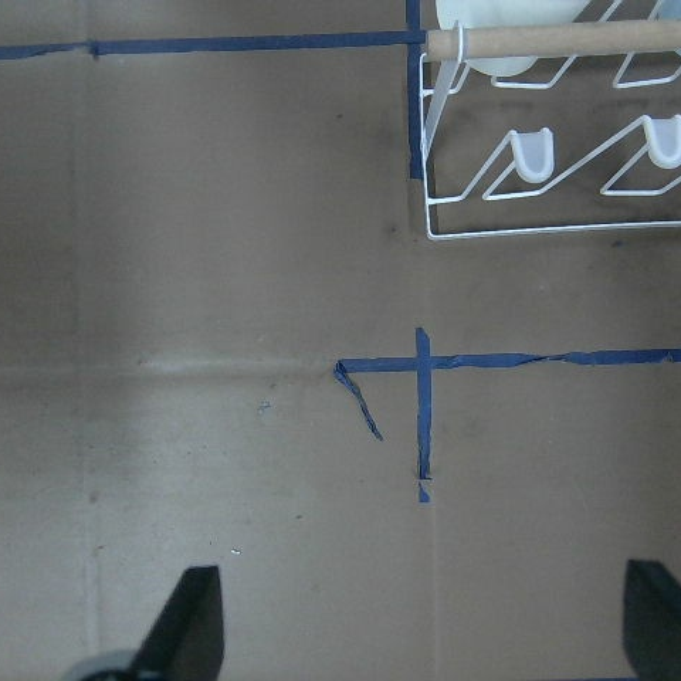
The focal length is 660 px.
Input: Check whether the camera can see a rack.
Output: yes
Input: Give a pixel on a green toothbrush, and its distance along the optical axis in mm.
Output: green toothbrush not found
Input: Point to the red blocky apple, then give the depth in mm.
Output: not in the image
